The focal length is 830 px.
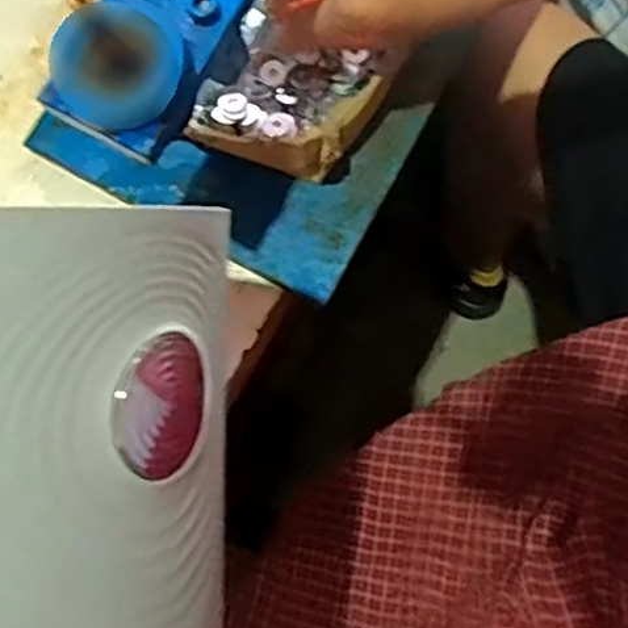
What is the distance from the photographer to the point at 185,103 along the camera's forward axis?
12.12 inches

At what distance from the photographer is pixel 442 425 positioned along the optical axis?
0.602 meters

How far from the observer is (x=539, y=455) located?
58.2 cm

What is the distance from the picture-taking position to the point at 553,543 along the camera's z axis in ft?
1.706

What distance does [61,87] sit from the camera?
0.296 meters

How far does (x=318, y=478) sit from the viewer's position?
1009 mm

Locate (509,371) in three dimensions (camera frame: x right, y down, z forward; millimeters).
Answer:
(136, 38, 594)

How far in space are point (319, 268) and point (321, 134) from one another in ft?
0.255

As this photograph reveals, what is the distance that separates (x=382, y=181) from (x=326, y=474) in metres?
0.610

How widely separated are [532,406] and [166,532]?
40.0 centimetres

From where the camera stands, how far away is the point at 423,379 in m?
1.144

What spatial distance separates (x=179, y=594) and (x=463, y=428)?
381mm

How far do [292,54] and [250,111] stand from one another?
0.130 feet

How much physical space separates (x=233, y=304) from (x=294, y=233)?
0.176 ft

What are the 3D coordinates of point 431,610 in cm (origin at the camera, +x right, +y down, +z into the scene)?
(7.2, 18.0, 54.3)

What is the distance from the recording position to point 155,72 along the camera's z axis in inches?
11.86

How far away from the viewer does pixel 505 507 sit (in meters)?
0.577

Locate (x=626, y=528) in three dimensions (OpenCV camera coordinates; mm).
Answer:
(181, 122, 505)
